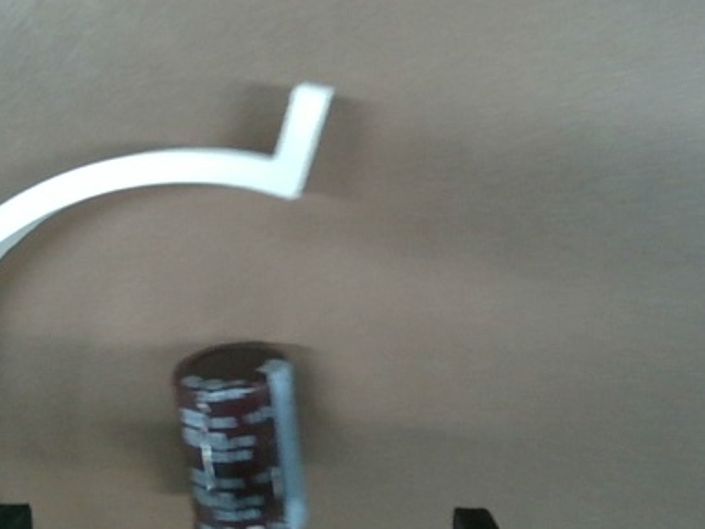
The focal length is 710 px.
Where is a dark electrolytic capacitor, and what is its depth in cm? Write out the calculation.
Location: (234, 388)
Edges: (186, 452), (296, 442)
Apparent span = √((296 - 186)² + (452 - 442)²) = 110 px
Real span ≈ 2.8 cm
Distance = focal length × real span / apparent span = 710 × 2.8 / 110 = 18.1 cm
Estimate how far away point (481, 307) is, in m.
0.192
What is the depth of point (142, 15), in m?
0.173
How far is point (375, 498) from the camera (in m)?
0.208
